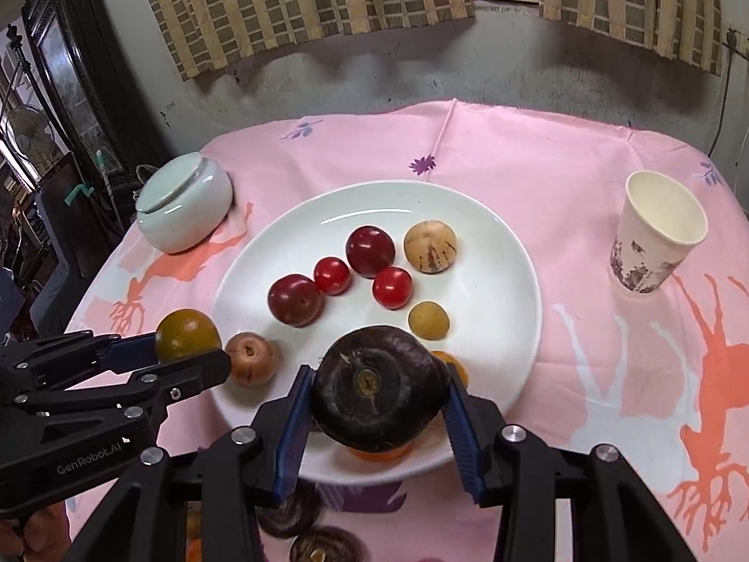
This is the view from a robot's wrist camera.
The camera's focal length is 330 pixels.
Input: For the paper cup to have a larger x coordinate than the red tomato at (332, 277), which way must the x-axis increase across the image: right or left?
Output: right
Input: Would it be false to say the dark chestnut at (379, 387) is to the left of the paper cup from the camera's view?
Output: no
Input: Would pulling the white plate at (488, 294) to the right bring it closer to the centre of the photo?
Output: no
